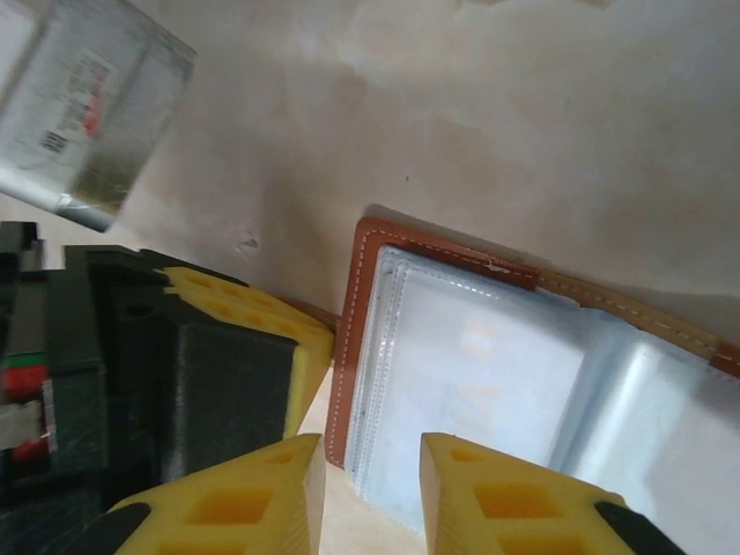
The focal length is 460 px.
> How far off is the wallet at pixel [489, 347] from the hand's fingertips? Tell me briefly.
The wallet at pixel [489, 347] is located 51 mm from the end effector's fingertips.
